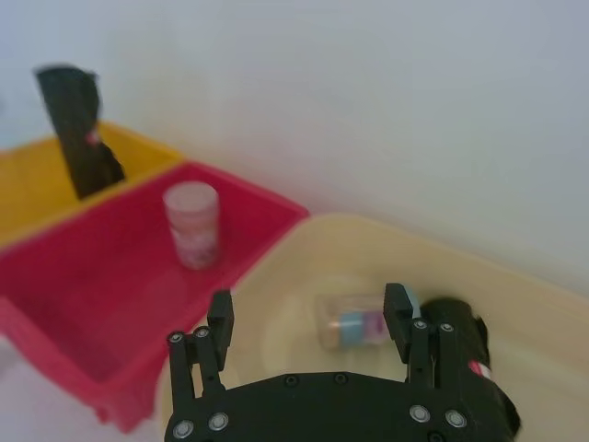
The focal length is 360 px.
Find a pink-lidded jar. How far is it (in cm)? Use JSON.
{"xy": [190, 202], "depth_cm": 33.8}
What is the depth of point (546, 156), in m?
0.263
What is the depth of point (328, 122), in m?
0.364
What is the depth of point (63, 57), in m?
0.569
